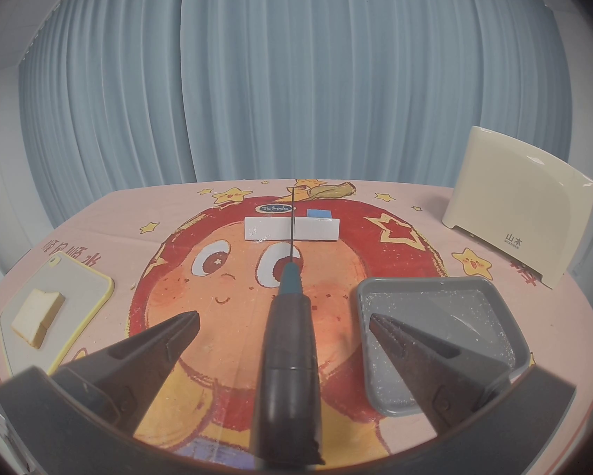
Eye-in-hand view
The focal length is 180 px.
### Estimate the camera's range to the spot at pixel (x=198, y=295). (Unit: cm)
15.4 centimeters

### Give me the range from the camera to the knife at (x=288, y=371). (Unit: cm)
5.5 centimeters

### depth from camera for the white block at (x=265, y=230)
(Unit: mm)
218 millimeters

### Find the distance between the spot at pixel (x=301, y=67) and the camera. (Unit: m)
0.604 meters

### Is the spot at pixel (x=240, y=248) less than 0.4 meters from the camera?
yes

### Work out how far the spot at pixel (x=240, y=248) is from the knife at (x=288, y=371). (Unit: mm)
173 millimeters

